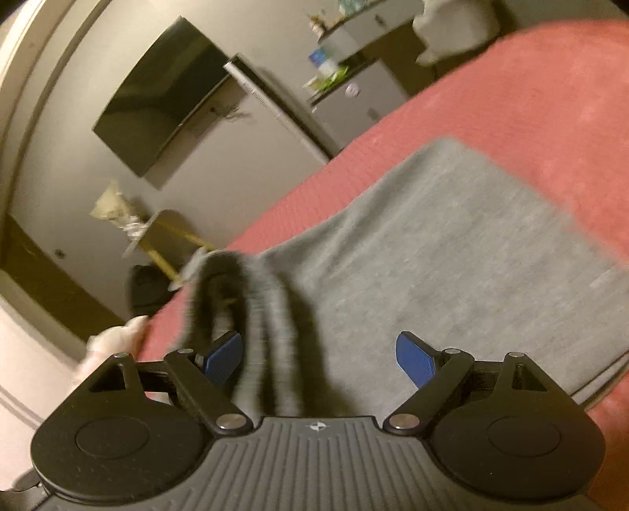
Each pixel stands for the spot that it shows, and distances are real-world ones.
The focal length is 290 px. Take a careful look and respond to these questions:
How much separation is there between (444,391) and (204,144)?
79.65 inches

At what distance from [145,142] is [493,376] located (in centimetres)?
213.1

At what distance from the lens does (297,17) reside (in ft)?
3.990

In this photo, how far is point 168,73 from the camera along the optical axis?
52.51 inches

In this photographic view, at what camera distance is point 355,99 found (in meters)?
1.218

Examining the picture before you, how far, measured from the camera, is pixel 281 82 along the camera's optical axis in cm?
145.6

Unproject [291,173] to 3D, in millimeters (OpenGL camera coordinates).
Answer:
(-184, 620, -1861)

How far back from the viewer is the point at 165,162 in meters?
1.756

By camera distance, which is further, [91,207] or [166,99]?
[91,207]

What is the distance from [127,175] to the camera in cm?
176.3

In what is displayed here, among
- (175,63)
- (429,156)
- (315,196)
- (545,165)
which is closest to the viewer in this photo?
(545,165)

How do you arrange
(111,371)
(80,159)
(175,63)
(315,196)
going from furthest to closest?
(80,159) > (175,63) > (315,196) > (111,371)

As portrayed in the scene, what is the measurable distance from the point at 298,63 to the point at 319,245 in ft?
5.253

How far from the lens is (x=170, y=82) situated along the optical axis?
1.373 m

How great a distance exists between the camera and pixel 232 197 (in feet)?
6.364

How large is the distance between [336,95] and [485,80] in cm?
103.3

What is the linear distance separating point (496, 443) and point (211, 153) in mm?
2036

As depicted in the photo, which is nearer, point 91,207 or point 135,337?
point 135,337

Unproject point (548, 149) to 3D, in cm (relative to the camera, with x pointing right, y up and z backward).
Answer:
(20.6, 10.7, -18.7)

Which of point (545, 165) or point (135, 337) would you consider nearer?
point (545, 165)

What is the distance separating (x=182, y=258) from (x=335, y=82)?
5.535 ft

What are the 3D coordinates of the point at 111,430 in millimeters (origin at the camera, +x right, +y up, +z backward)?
(-45, -35, -44)

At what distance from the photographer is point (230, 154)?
176.9 cm
